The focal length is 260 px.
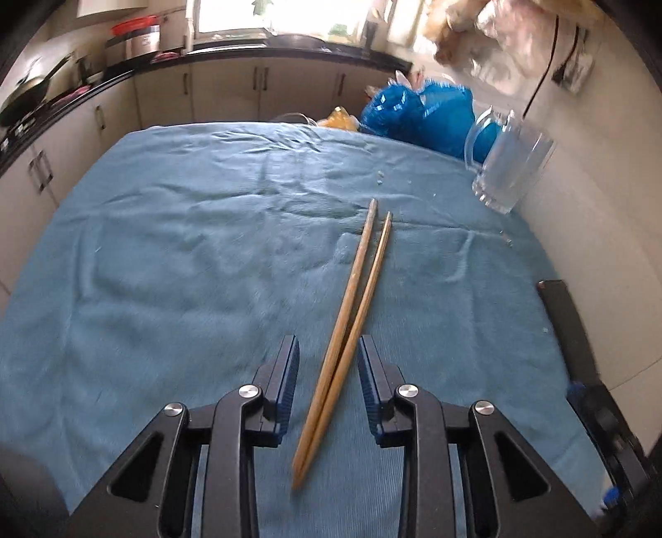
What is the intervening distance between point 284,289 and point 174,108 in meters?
1.421

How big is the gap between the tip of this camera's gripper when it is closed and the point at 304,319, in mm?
39

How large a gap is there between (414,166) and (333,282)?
9.78 inches

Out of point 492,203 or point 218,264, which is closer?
point 218,264

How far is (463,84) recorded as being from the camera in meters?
0.565

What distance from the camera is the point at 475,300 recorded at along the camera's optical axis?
0.204 meters

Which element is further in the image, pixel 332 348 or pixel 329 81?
pixel 329 81

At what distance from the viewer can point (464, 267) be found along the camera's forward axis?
0.225 m

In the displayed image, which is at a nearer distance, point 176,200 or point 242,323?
point 242,323

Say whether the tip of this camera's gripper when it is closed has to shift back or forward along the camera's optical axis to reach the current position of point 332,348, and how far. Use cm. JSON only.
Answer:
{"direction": "forward", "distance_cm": 2.3}

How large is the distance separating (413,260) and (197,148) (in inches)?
11.57

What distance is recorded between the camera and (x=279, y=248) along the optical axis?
196 millimetres

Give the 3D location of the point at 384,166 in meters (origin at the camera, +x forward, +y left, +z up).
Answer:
(0.310, -0.073, 0.147)

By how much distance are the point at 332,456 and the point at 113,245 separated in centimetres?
23.9

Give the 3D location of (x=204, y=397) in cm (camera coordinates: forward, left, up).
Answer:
(12.3, 7.2, -7.0)

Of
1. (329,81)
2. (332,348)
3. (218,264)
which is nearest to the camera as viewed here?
(332,348)

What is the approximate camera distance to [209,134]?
294 millimetres

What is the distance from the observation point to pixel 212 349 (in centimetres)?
14.1

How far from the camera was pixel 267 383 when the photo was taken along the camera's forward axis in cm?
8.1

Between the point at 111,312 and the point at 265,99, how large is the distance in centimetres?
127.0

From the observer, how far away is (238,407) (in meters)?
0.066

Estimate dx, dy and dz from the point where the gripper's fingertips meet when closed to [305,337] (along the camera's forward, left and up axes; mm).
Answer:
(28, 14, -4)

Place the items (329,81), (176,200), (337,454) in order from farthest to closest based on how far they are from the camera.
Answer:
(329,81), (176,200), (337,454)

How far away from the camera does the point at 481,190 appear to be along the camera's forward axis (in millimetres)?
327

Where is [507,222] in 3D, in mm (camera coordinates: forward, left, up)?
(306, -267, 81)

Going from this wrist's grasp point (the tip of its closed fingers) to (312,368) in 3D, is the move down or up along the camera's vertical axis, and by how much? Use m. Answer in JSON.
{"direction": "down", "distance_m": 0.021}

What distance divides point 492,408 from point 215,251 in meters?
0.197
